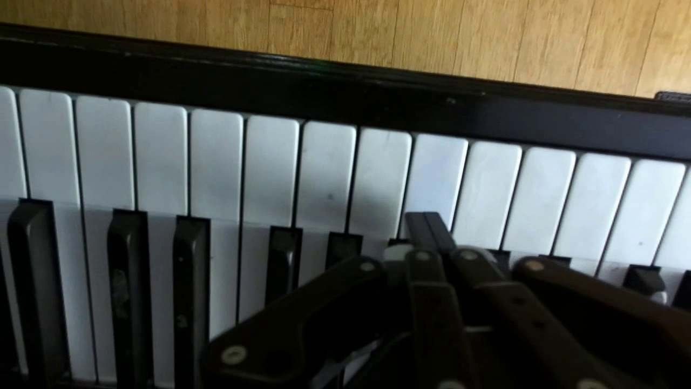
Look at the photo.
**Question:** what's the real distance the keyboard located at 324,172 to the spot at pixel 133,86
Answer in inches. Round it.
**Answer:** 4 inches or so.

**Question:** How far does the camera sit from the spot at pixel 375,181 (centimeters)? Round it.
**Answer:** About 17 centimeters.

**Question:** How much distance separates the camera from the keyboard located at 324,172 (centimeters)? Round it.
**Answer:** It's 17 centimeters away.

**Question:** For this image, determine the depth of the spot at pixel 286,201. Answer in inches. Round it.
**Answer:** The spot at pixel 286,201 sits about 7 inches away.

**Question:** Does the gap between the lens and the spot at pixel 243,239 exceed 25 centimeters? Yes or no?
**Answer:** No

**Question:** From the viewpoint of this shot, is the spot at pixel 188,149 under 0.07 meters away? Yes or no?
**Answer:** No

